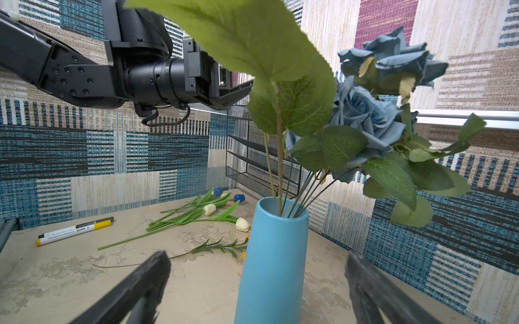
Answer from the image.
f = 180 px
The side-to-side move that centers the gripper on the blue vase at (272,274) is 22 mm to the right.
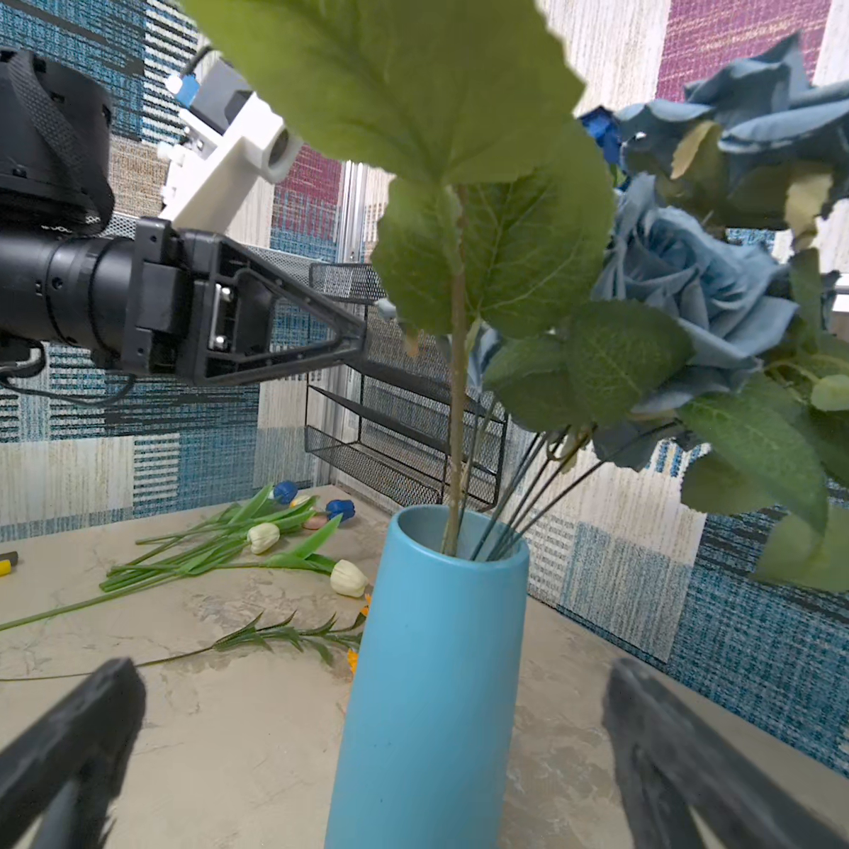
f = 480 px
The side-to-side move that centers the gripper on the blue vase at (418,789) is 24 mm to the right.
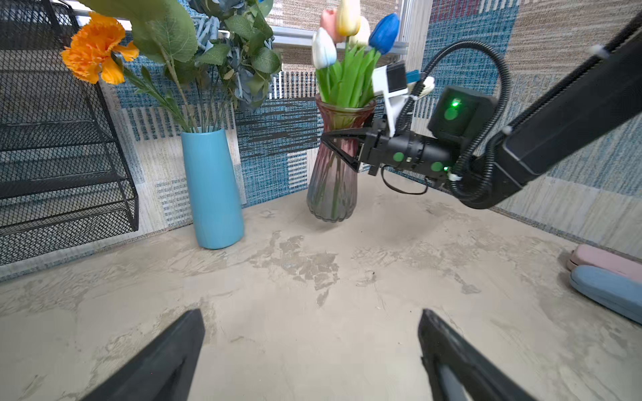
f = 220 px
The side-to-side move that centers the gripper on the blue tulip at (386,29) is 103 mm to the right.
